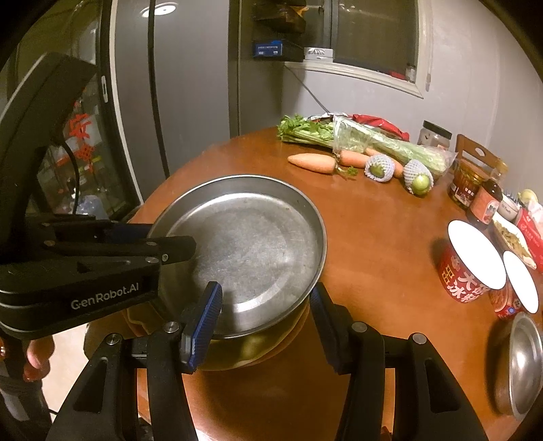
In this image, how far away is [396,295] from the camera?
173mm

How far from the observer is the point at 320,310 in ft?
0.309

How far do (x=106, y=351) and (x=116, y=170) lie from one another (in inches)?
68.90

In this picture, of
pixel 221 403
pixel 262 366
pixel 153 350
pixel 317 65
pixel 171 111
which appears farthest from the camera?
pixel 317 65

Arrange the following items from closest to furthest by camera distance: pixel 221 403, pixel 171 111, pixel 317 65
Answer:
pixel 221 403 → pixel 171 111 → pixel 317 65

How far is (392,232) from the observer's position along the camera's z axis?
0.798ft

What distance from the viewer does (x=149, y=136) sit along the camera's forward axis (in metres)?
0.999

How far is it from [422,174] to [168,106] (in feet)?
3.519

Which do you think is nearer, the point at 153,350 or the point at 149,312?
the point at 153,350

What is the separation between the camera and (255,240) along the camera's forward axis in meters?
0.162

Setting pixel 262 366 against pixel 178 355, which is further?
pixel 262 366

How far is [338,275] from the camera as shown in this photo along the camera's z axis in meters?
0.194

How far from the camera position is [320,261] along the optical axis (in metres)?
0.133

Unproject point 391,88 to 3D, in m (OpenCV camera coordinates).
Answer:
(0.755, -0.885, 0.890)

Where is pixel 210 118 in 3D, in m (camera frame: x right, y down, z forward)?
(-0.250, -0.497, 0.795)

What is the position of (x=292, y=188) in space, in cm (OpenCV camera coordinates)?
(2.0, -3.6, 16.7)

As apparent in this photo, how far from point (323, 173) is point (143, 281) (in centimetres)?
33.9

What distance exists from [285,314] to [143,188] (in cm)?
160.7

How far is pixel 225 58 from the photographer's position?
1.924ft

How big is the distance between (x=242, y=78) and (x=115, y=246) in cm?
93.4

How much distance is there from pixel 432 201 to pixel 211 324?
43.0 centimetres

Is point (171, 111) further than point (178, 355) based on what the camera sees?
Yes

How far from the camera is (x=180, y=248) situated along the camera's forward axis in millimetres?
136
